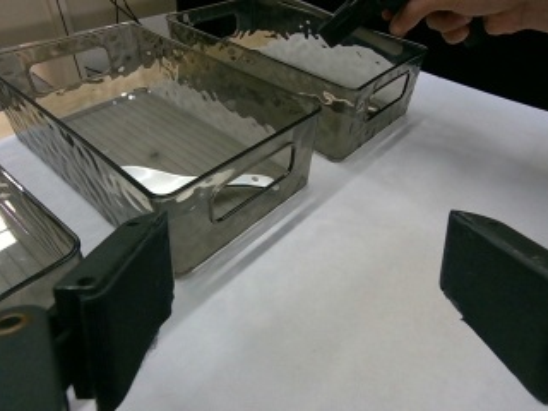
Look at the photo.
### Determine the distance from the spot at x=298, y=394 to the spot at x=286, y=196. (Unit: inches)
6.2

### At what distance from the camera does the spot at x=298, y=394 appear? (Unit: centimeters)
20.3

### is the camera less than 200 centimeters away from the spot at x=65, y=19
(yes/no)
yes

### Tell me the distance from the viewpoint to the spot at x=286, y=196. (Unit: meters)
0.312

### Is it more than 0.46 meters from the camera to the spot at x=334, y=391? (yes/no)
no

